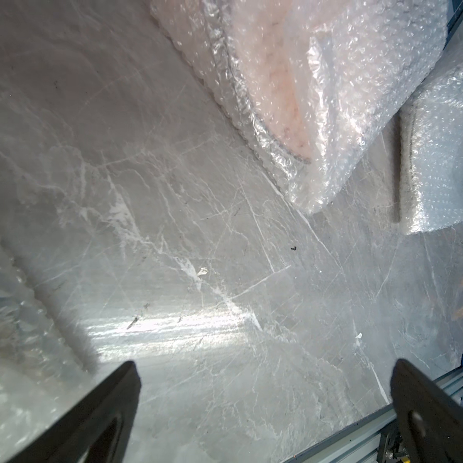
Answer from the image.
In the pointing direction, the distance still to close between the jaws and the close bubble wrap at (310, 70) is 10.3cm.
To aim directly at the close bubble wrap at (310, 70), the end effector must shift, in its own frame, up.
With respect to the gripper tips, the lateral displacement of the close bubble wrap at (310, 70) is 2.4cm to the right.
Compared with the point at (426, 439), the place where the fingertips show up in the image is higher.
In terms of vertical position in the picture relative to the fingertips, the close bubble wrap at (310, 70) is further up.
